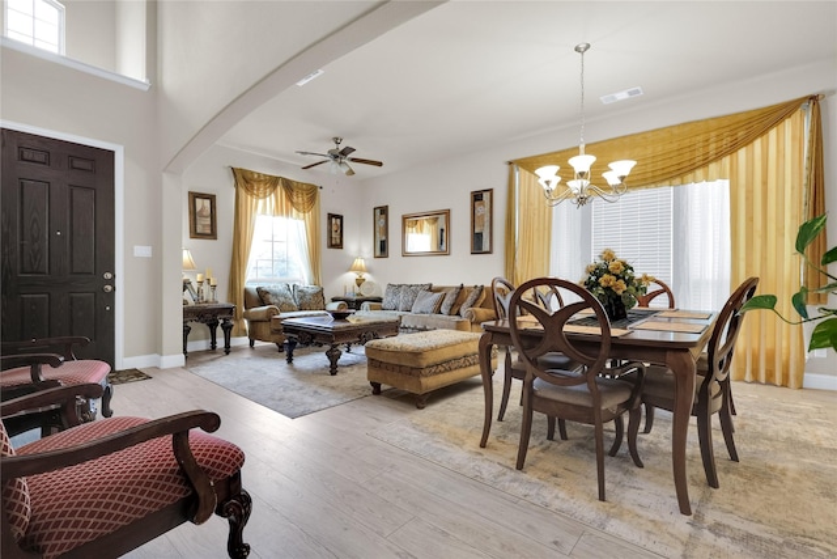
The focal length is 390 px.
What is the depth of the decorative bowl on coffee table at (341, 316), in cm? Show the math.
Opposite edges: (329, 313), (354, 313)
Real span ~ 29.5 cm
Span in the image = 354 - 329 = 25 px
Distance = focal length * real span / span in the image = 390 * 29.5 / 25 = 460.2 cm
